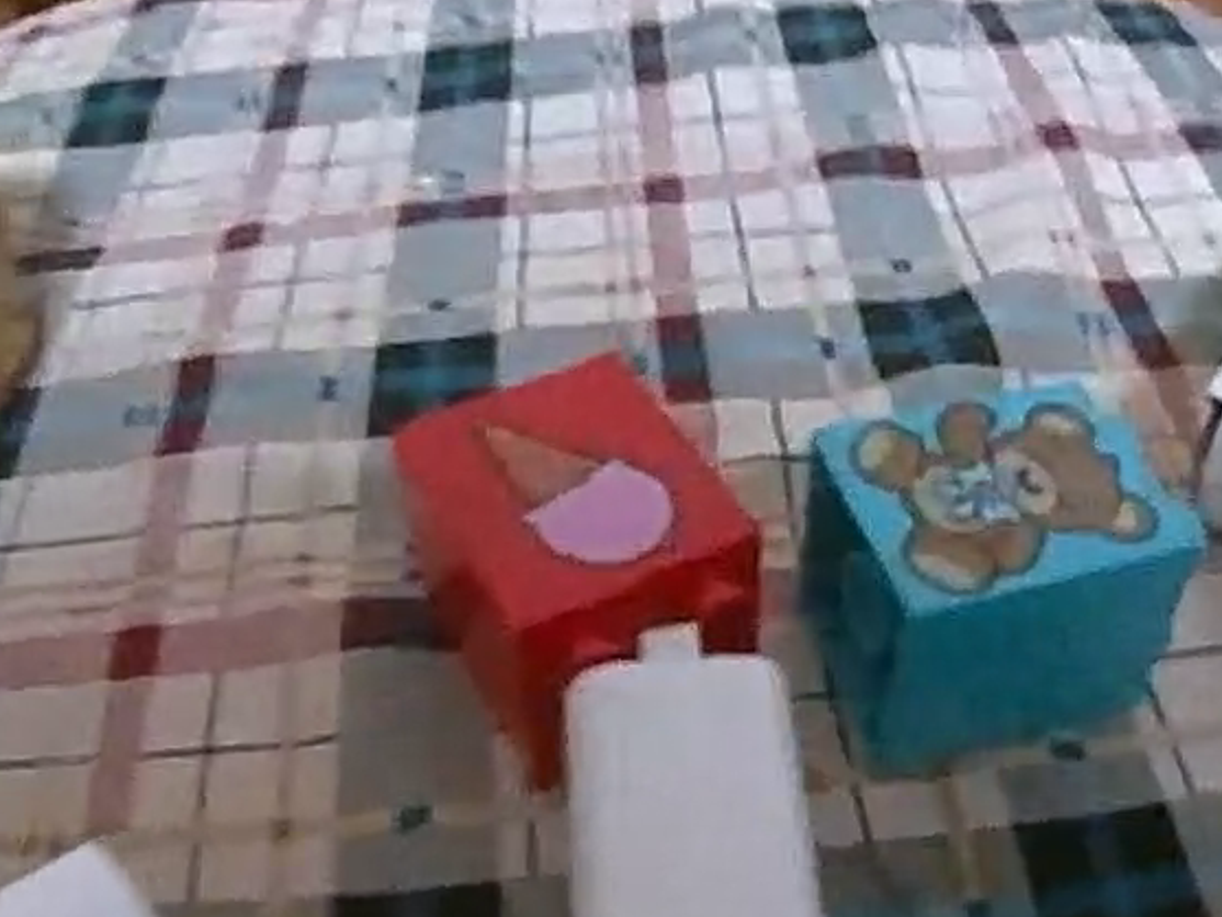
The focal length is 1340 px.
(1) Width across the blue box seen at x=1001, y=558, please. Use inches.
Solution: 2.0 inches.
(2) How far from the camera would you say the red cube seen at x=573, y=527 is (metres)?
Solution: 0.150 metres.
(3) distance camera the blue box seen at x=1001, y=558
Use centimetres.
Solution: 14.6 centimetres.
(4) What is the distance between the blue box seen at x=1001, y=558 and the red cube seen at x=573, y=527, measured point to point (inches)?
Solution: 1.9 inches.
